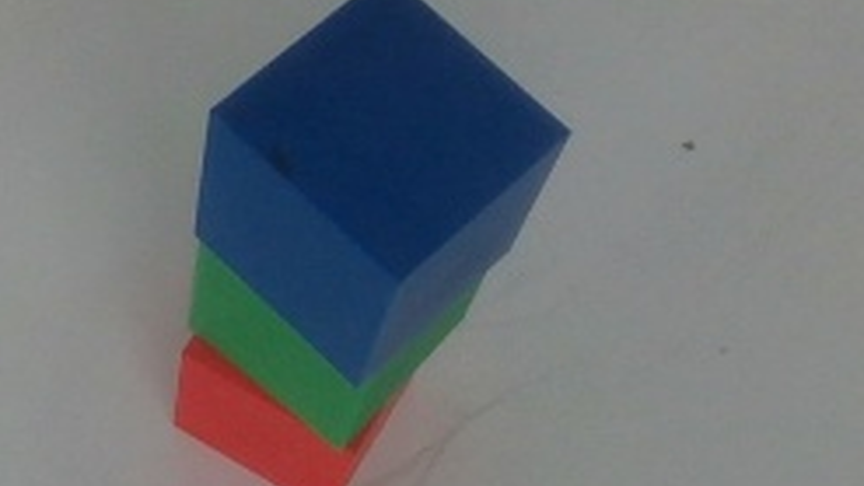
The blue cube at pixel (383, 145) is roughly 6.7 cm across.
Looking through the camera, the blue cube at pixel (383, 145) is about 30.0 cm away.
